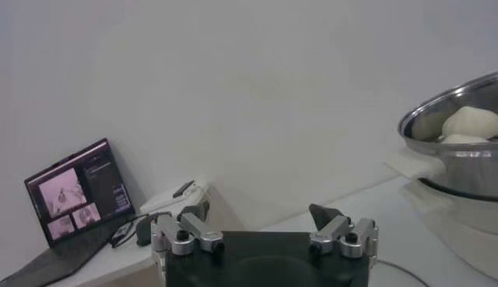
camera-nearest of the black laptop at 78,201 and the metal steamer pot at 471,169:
The metal steamer pot.
